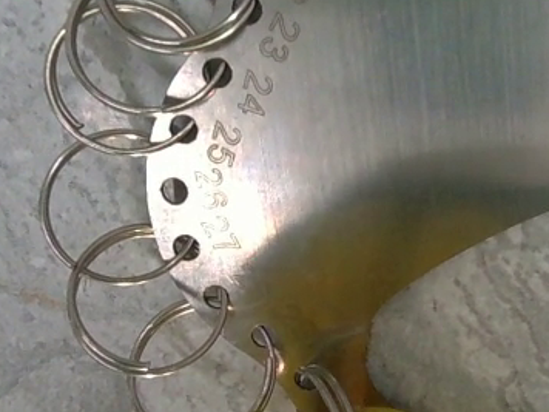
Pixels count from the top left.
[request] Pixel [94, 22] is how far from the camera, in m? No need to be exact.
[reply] 0.10m or so.
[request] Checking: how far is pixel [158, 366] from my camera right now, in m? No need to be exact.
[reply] Pixel [158, 366] sits about 0.11m away.
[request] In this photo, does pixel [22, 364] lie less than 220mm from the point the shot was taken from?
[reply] Yes
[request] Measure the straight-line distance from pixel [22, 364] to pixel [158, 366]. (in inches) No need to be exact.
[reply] Close to 1in.
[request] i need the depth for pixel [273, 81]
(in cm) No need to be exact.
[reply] Estimated at 9cm.
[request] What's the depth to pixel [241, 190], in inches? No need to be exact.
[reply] Somewhere near 4in.
